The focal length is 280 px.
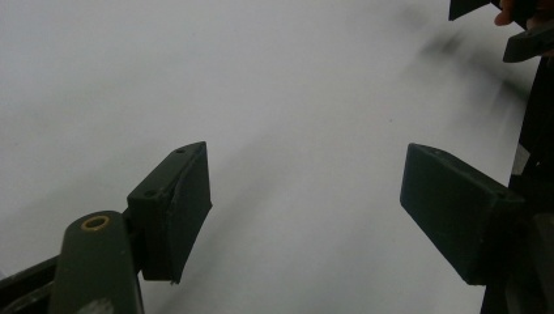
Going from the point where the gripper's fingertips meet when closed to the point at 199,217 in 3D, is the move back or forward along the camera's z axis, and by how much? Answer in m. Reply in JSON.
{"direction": "back", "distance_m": 0.022}

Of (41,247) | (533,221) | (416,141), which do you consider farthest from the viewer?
(416,141)

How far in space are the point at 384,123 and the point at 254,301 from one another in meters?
0.161

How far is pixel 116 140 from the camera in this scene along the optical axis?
0.149 meters

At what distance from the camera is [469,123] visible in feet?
0.856

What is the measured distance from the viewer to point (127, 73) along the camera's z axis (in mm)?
168

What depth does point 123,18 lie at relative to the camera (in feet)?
0.608

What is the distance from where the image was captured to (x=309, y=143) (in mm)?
189

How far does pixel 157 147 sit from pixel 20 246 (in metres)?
0.070

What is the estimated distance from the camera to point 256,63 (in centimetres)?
20.7

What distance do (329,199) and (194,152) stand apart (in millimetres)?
107

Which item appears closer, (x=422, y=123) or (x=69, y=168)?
(x=69, y=168)

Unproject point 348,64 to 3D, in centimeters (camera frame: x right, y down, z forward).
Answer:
(6.2, -7.8, 24.1)

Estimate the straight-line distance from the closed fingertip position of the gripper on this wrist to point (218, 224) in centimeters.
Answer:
6.0

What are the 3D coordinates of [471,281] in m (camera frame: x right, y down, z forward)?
(0.051, 0.033, 0.073)

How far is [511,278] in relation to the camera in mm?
66

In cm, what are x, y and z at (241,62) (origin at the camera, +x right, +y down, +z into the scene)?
(-2.5, -6.7, 20.2)

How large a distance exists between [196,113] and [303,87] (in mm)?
84

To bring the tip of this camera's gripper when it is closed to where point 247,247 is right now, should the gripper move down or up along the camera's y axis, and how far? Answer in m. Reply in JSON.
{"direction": "down", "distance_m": 0.041}

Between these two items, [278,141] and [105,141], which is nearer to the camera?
[105,141]

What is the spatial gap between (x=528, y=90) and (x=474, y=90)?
95 mm

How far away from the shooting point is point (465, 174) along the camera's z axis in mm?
75

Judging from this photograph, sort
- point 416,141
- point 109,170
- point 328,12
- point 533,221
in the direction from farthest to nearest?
point 328,12, point 416,141, point 109,170, point 533,221

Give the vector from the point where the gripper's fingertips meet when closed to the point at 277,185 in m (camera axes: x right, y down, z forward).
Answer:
(-0.010, 0.010, 0.055)

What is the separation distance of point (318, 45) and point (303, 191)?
136 mm

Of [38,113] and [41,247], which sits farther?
[38,113]

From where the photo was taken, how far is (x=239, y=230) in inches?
5.86
